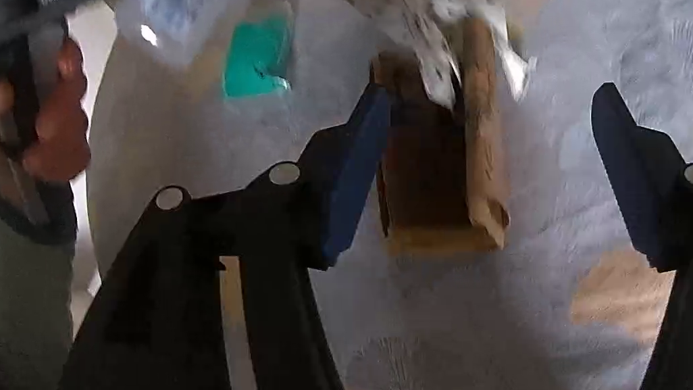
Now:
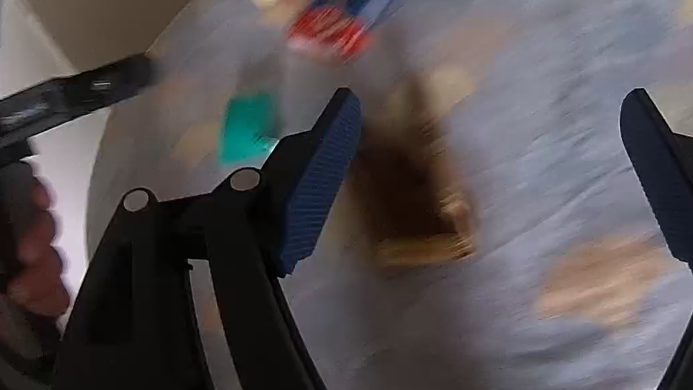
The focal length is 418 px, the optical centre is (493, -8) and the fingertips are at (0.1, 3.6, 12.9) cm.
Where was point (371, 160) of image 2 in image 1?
[401, 118]
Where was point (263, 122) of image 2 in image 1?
[274, 53]
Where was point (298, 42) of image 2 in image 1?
out of view
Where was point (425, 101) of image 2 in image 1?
[464, 43]
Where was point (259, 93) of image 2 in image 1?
[271, 18]
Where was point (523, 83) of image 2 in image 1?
[580, 35]
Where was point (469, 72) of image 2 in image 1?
[517, 13]
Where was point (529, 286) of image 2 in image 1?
[562, 286]
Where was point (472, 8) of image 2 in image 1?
out of view
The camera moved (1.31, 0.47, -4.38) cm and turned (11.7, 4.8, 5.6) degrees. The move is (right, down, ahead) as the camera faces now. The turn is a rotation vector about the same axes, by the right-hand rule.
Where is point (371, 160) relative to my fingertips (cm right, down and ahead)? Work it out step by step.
In image 1: (401, 118)
Lens distortion: too large to triangulate
Depth by eye: about 21.9 cm
Right of the camera: about -7.1 cm
Down from the camera: about 9.7 cm
Offset = (right, down, depth) - fingertips = (-7.1, 9.7, 21.9) - (0.1, 3.6, 12.9) = (-7.2, 6.1, 9.0) cm
Between the fingers? no
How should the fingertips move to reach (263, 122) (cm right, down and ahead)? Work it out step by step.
In image 1: (274, 53)
Lens distortion: too large to triangulate
Depth by eye: about 24.0 cm
Right of the camera: about -15.5 cm
Down from the camera: about 8.7 cm
Offset = (right, down, depth) - fingertips = (-15.5, 8.7, 24.0) - (0.1, 3.6, 12.9) = (-15.6, 5.1, 11.1) cm
Between the fingers? no
